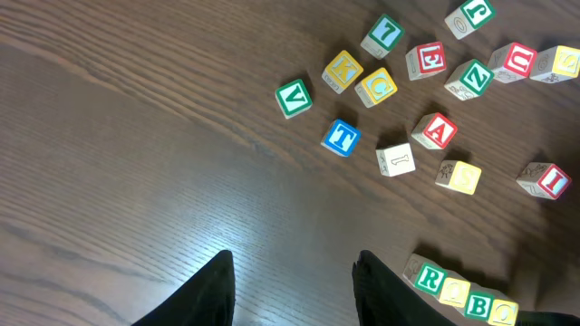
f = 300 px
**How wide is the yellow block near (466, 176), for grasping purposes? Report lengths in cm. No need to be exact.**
3cm

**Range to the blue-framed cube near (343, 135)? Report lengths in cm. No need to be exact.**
31cm

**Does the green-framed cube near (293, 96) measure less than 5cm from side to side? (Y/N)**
Y

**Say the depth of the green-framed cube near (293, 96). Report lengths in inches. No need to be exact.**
12in

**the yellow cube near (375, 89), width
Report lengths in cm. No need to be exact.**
4cm

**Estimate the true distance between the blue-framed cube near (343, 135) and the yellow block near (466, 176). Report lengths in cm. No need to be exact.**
14cm

